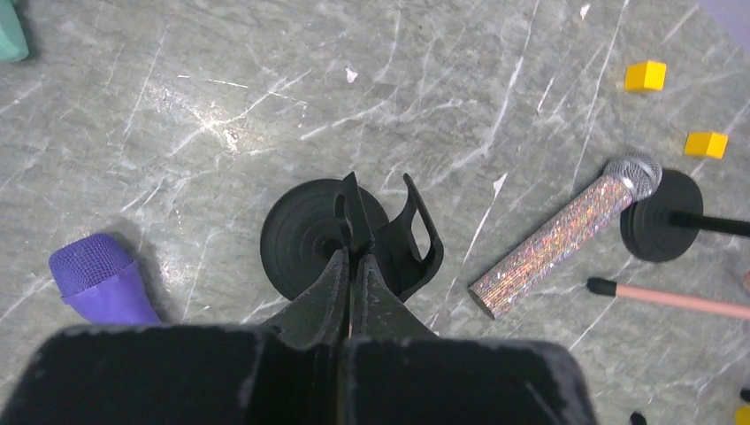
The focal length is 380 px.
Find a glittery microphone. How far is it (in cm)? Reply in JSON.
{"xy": [626, 185], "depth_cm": 37.5}
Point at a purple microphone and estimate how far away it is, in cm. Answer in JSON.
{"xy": [92, 266], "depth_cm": 25.5}
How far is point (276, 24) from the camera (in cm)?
30.6
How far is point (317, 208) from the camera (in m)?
0.318
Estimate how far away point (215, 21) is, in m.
0.294
